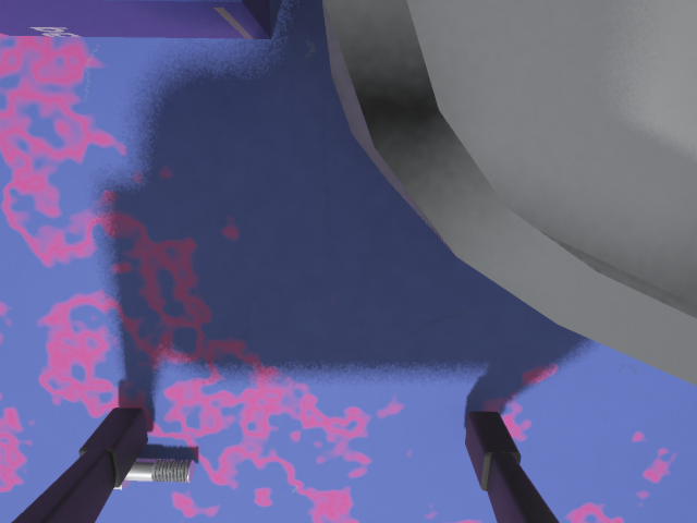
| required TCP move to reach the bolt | Left by 40 millimetres; down by 12 millimetres; back by 4 millimetres. |
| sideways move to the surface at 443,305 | Right by 37 millimetres. |
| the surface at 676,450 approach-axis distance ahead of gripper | 6 millimetres. |
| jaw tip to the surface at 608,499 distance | 96 millimetres. |
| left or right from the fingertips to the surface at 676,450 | Right. |
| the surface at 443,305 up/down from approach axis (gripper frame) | Up by 34 millimetres. |
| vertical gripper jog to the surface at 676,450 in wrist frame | Down by 13 millimetres. |
